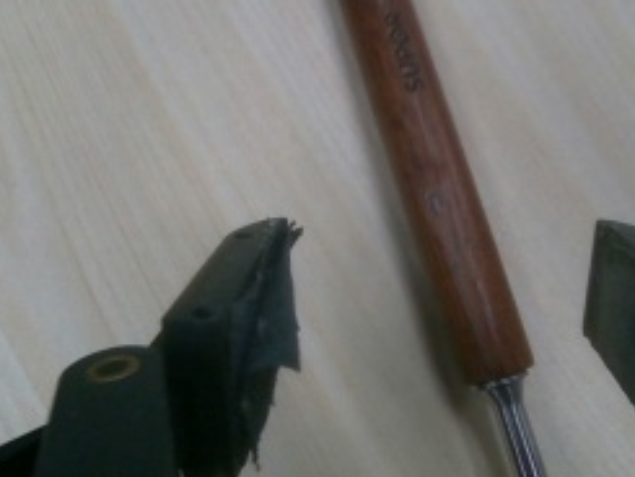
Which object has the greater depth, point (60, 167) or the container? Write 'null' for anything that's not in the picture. null
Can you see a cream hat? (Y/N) N
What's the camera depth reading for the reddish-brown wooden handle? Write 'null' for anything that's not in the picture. approx. 12.5 cm
